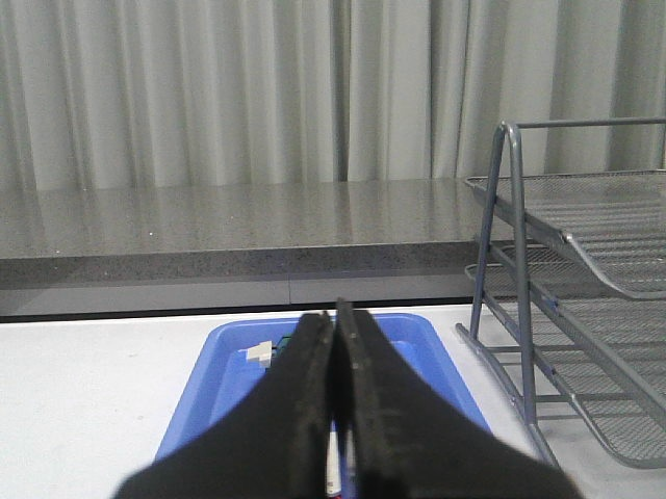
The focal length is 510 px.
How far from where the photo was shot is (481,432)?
6.7cm

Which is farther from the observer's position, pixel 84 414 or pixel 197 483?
pixel 84 414

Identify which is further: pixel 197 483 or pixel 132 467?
pixel 132 467

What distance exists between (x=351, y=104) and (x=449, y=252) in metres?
0.606

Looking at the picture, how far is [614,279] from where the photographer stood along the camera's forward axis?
13.86 inches

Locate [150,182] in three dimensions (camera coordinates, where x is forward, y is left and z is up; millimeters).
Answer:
(1268, 454, 109)

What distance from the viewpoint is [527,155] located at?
1.285 m

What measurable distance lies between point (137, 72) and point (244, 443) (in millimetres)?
1284

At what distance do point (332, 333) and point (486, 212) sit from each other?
45.3cm

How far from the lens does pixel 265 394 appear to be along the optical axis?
7.9 centimetres

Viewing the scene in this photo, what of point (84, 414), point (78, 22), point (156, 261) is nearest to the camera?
point (84, 414)

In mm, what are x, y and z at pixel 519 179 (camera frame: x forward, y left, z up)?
(440, -160, 41)

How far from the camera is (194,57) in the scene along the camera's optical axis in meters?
1.194

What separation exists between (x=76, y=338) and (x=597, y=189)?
2.269 feet

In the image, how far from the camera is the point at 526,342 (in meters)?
0.438

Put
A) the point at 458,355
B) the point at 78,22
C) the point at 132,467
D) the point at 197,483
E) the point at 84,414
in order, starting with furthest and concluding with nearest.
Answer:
the point at 78,22 → the point at 458,355 → the point at 84,414 → the point at 132,467 → the point at 197,483

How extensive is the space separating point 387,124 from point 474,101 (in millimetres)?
212

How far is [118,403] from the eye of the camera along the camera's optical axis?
0.522 meters

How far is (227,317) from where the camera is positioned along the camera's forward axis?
72.0cm

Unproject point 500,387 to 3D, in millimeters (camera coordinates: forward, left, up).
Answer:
(532, -172, -167)

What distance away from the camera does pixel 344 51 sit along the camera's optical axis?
1204 millimetres

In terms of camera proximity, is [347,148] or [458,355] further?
[347,148]

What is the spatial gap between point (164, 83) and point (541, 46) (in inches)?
35.17
